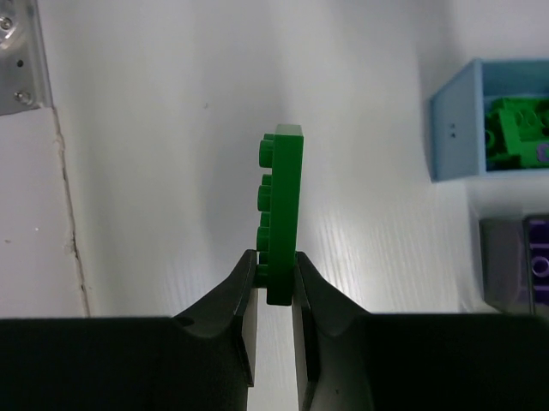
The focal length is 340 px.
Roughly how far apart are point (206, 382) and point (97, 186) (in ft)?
0.94

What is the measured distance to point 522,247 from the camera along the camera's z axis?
0.736 feet

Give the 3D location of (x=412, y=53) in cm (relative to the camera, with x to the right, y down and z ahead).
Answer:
(11.0, -13.1, 28.0)

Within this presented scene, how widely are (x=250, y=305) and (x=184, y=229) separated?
216 mm

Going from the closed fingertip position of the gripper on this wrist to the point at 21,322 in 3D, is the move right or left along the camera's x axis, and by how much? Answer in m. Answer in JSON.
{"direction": "left", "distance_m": 0.023}

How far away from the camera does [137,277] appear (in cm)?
29.1

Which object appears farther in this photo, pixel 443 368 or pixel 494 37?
pixel 494 37

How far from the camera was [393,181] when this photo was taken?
281 mm

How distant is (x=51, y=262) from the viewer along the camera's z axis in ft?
0.95

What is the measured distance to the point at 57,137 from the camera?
289 mm

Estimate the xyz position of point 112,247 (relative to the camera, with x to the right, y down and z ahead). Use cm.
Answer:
(-14.6, 3.3, 29.1)

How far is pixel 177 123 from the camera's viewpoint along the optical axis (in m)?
0.29

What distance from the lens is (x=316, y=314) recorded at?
79 mm

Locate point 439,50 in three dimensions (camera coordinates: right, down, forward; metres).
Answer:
(0.133, -0.133, 0.280)

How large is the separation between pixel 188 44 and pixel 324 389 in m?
0.30

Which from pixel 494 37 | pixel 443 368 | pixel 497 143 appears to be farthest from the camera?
pixel 494 37

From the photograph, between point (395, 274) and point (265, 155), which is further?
point (395, 274)

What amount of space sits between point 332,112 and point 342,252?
0.12 metres

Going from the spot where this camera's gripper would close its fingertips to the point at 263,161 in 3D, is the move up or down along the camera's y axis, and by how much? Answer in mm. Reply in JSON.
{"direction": "up", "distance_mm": 39}

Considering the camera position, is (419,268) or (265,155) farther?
(419,268)

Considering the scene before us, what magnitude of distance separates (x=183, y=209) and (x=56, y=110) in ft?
0.47

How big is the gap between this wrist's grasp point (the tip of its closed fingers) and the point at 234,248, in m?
0.14

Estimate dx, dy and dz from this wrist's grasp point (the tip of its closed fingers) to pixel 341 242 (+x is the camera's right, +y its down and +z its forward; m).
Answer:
(0.054, 0.006, 0.134)

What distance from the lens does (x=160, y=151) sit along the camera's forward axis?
0.29m

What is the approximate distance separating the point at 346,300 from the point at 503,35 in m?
0.30

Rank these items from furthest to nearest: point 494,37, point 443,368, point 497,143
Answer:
point 494,37
point 497,143
point 443,368

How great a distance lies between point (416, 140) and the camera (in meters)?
0.28
